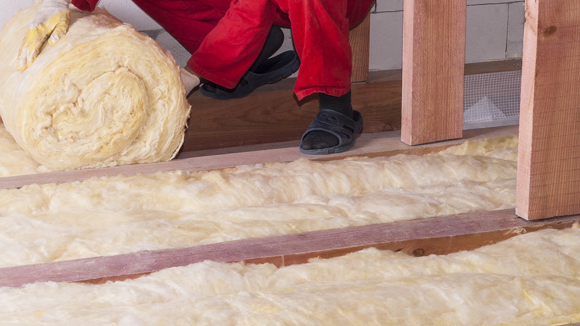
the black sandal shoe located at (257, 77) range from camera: 7 feet
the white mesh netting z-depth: 7 feet
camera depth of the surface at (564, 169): 4 feet
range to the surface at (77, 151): 5 feet
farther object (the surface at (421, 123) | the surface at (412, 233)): The surface at (421, 123)
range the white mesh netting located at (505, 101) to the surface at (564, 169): 3 feet
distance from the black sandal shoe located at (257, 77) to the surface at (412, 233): 3 feet
